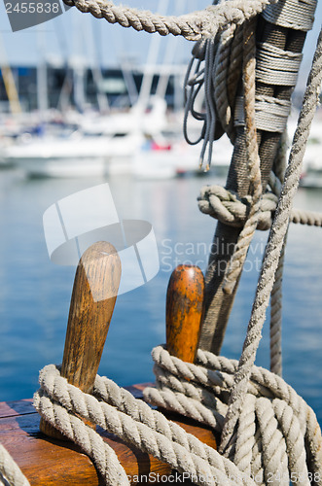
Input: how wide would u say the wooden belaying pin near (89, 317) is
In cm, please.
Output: 5 cm
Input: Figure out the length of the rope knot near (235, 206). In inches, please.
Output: 4 in
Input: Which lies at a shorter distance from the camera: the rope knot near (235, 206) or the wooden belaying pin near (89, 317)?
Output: the wooden belaying pin
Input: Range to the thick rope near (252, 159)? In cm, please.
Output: 111 cm
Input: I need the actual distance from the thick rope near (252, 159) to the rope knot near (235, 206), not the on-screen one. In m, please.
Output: 0.07 m
